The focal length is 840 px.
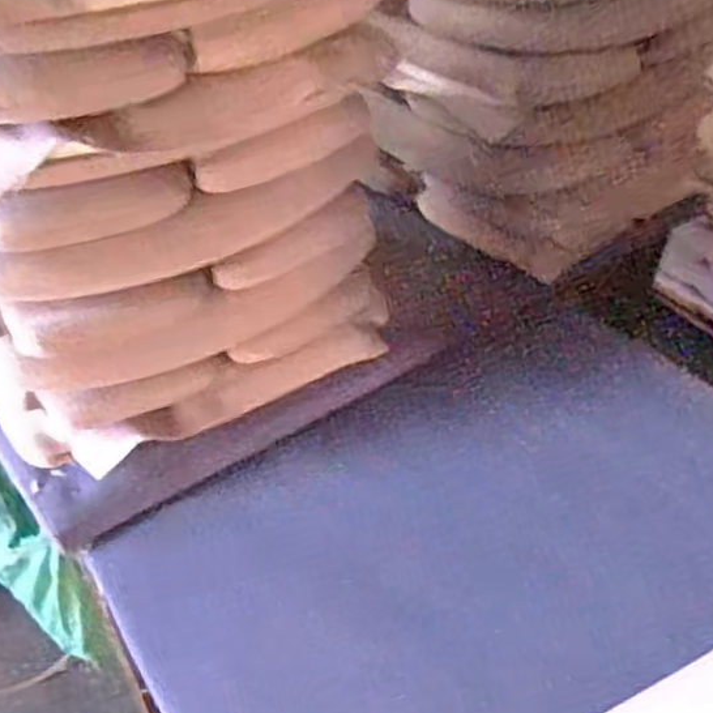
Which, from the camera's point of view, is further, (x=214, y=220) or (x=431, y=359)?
(x=431, y=359)

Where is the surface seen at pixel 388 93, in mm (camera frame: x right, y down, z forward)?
(41, -335, 1119)

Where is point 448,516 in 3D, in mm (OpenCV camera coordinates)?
(110, 192, 989)

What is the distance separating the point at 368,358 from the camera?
100.0 centimetres

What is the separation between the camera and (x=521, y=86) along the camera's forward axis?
3.464ft

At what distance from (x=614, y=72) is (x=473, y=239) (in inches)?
10.53

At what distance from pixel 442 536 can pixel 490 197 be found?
0.456 m

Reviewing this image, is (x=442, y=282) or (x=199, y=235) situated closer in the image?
(x=199, y=235)

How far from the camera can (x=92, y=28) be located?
62.4 cm

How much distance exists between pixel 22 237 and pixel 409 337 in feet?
1.636

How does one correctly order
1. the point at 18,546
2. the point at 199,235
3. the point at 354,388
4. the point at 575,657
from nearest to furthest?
the point at 199,235
the point at 575,657
the point at 354,388
the point at 18,546

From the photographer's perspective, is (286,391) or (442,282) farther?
(442,282)

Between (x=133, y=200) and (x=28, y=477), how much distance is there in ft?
1.114

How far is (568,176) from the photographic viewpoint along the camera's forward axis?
3.631 ft

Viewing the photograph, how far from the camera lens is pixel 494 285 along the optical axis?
3.765 ft

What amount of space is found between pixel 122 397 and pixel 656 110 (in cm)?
77.2

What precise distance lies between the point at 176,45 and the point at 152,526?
0.492 meters

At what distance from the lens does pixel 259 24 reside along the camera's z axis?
713 millimetres

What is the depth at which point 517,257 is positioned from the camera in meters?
1.160

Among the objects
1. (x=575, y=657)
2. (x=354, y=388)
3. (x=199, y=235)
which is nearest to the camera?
(x=199, y=235)

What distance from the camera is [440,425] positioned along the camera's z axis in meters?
1.012

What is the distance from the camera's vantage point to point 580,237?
3.711 feet

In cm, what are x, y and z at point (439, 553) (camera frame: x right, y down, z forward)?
(9.8, 23.4, 97.8)
